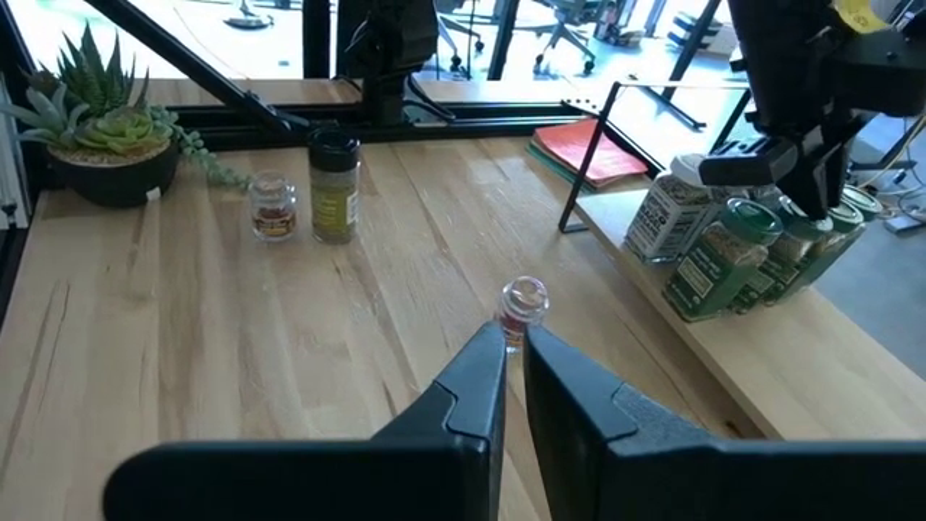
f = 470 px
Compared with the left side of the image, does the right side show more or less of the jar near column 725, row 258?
more
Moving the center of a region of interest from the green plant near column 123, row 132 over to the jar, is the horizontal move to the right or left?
right
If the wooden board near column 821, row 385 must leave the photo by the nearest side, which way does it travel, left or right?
right
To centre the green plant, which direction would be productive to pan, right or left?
left
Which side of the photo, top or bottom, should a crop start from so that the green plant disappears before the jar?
top
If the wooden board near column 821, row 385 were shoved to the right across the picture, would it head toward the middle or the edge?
the edge
